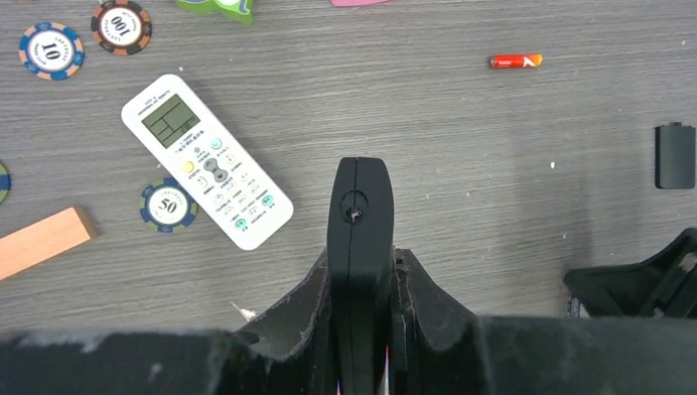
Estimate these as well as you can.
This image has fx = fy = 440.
<question>Nearer to camera: the thin black remote at pixel <360, 198>, or the black cover at pixel <675, 155>? Format: JSON</question>
<answer>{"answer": "thin black remote"}</answer>
<question>Checking: how far is point <329, 130> from my camera right now in millimetres? Format: JSON</question>
<answer>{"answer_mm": 340}</answer>
<question>At what distance from the camera does the poker chip at pixel <167, 206> appear in millimetres? Format: JSON</question>
<answer>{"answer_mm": 324}</answer>
<question>Find the depth of point <277, 144>. Give it in millimetres. Format: JSON</question>
<answer>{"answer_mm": 336}</answer>
<question>How far off is the white remote at pixel <206, 161> from whoever took this picture in millimetres? Format: JSON</question>
<answer>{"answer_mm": 308}</answer>
<question>Say the depth of point <272, 141>. Give it in millimetres. Format: JSON</question>
<answer>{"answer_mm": 336}</answer>
<question>Estimate depth: point <621, 212>. Give it in millimetres. Format: JSON</question>
<answer>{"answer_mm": 367}</answer>
